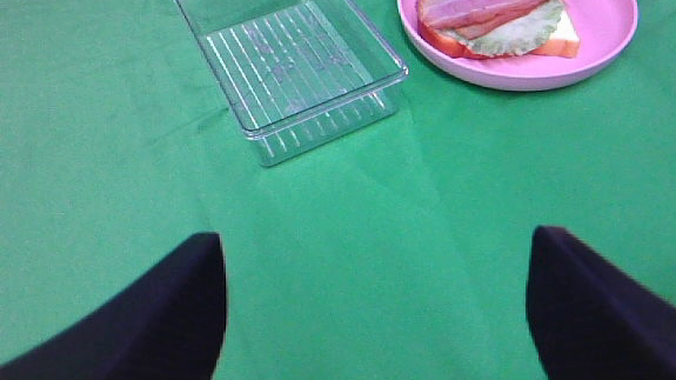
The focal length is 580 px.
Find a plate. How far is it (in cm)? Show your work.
Location: (602, 5)
Edge pixels: (399, 10), (637, 10)
Size in pixels = 637 - 399 = 238 px
Physical size ≈ 20.7 cm
Depth = focal length · physical size / size in pixels = 580 · 20.7 / 238 = 50.4 cm
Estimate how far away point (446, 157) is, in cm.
44.6
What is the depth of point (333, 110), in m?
0.43
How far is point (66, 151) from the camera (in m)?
0.46
